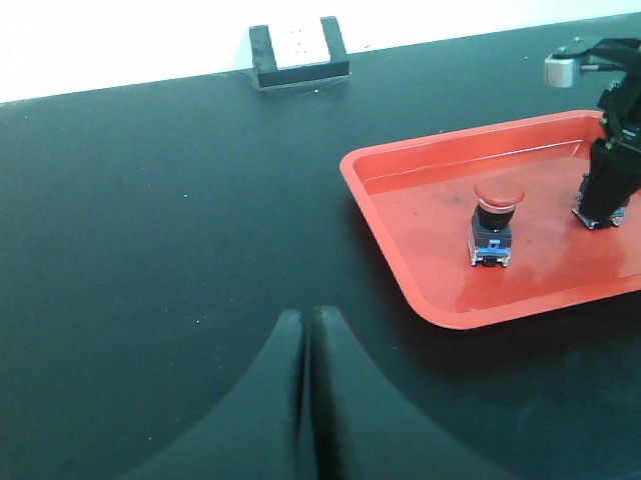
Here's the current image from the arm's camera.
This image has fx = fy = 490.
I'm trying to tell which is farther from the camera, the surface at (246, 71) or the surface at (21, 337).
A: the surface at (246, 71) B: the surface at (21, 337)
A

Let me check the distance from the surface at (461, 195) to the surface at (246, 71).
A: 46.1 cm B: 71.5 cm C: 110.8 cm D: 171.6 cm
A

Distance of the surface at (126, 461) from the lens?
A: 32.5 cm B: 276.4 cm C: 135.3 cm D: 66.3 cm
A

Verify: the surface at (118, 371) has smaller depth from the camera than the surface at (294, 95).
A: No B: Yes
B

What depth does the camera see the surface at (578, 455) at?
A: 66.2 cm B: 30.6 cm
B

How far from the surface at (126, 461) is the surface at (578, 455)?
A: 13.4 cm B: 28.6 cm C: 6.3 cm
B

Find the depth of the surface at (461, 195).
A: 83.6 cm B: 51.3 cm
B

Taking depth into account, what's the distance between the surface at (21, 337) and the surface at (118, 371)?
A: 10.0 cm B: 27.7 cm C: 46.1 cm D: 16.6 cm
A

